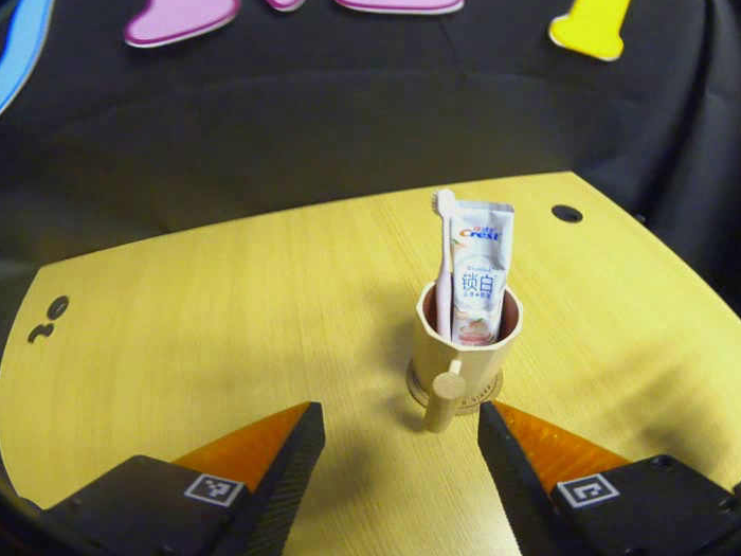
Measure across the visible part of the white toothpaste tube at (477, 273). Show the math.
Physical size ~ 3.7 cm
Opposite edges: (453, 272), (506, 275)
Size in pixels = sqrt((506 - 453)**2 + (275 - 272)**2) = 53 px
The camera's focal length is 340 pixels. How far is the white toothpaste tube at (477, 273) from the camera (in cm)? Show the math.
Depth = focal length * physical size / size in pixels = 340 * 3.7 / 53 = 23.7 cm
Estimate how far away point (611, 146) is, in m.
0.545
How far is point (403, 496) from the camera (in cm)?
20.8
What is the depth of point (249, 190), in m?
0.419
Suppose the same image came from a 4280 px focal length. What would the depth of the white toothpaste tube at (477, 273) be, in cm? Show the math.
Depth = focal length * physical size / size in pixels = 4280 * 3.7 / 53 = 298.8 cm
